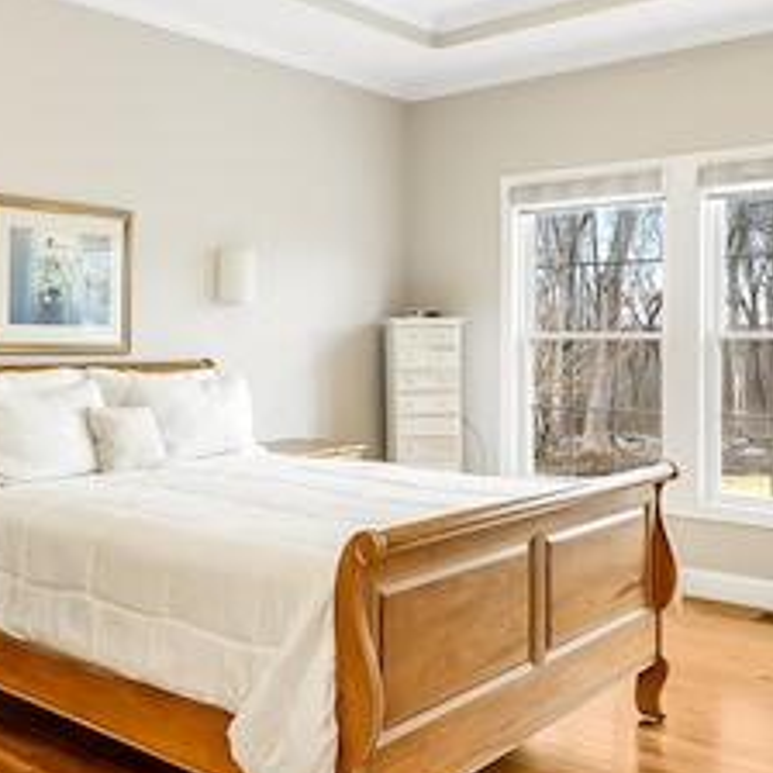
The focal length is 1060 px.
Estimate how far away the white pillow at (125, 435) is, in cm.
392.6
